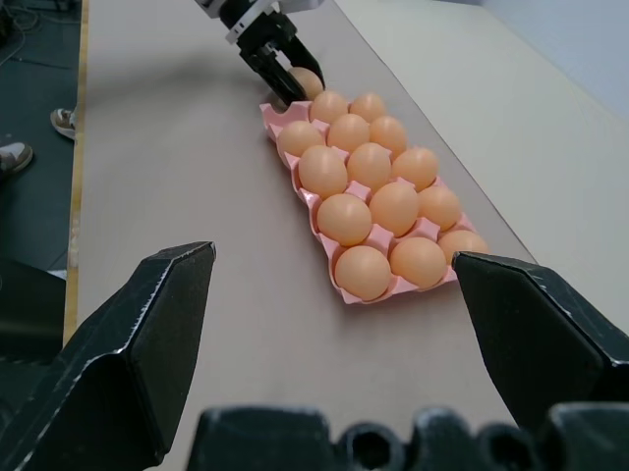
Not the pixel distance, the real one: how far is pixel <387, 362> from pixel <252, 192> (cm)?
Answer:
18.1 cm.
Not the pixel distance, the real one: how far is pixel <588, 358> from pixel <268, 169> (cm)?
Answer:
33.1 cm.
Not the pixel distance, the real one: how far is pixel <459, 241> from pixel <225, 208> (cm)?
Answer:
18.9 cm.
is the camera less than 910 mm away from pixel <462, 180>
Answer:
Yep.
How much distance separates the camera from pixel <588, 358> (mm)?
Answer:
59 mm.
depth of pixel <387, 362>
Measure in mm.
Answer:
258 mm.
